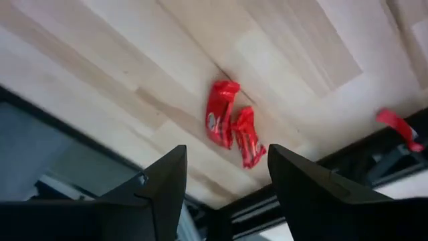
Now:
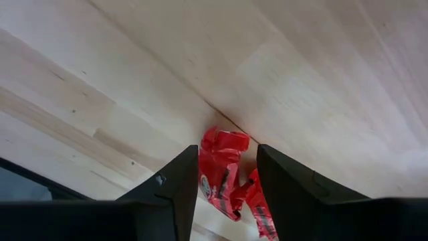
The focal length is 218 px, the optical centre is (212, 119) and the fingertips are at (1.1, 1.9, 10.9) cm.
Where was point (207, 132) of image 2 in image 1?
[215, 82]
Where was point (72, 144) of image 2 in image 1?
[116, 100]
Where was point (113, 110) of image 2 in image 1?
[153, 71]
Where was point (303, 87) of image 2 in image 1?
[270, 57]
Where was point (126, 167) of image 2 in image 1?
[151, 118]
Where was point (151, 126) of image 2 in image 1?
[177, 81]
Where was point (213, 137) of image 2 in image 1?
[219, 84]
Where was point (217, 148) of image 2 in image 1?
[221, 91]
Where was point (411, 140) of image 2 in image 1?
[326, 87]
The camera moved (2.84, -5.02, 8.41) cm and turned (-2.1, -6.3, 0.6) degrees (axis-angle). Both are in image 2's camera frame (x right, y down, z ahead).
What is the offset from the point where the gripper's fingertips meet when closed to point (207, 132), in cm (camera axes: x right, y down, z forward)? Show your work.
Match in image 1: (215, 82)
Lens distortion: small
Corrected for the turn = (215, 82) rotated by (2.1, 6.3, -0.6) degrees = (239, 73)
Shift in y = 73 - 132 = -59 px
Pixels from centre = 73 - 119 = -46 px
Depth = (focal length * move down - pixels from centre * move ahead) / shift = (218 * (-5.02) - (-46) * 8.41) / (-59) = (-1094.36 - (-386.86)) / (-59) = -707.5 / (-59) = 12.0 cm
Right of the camera = (x - centre x) * depth / focal length = (207 - 212) * 12.0 / 218 = -0.3 cm
Down from the camera = (y - centre y) * depth / focal length = (132 - 119) * 12.0 / 218 = 0.7 cm
Offset = (right, down, depth) - fingertips = (-0.3, 0.7, 12.0) - (1.1, 1.9, 10.9) = (-1.4, -1.2, 1.1) cm
Between the fingers? maybe
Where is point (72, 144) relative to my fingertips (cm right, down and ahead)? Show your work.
Match in image 1: (116, 100)
Lens distortion: small
Corrected for the turn = (116, 100) rotated by (2.1, 6.3, -0.6) degrees = (143, 94)
Shift in x = 143 - 72 = 71 px
Pixels from centre = 143 - 212 = -69 px
Depth = (focal length * move right - pixels from centre * move ahead) / shift = (218 * 2.84 - (-69) * 8.41) / 71 = (619.12 - (-580.29)) / 71 = 1199.41 / 71 = 16.9 cm
Right of the camera: about -11.0 cm
Down from the camera: about 2.0 cm
Offset = (right, down, depth) - fingertips = (-11.0, 2.0, 16.9) - (1.1, 1.9, 10.9) = (-12.1, 0.1, 6.0) cm
Between the fingers? no
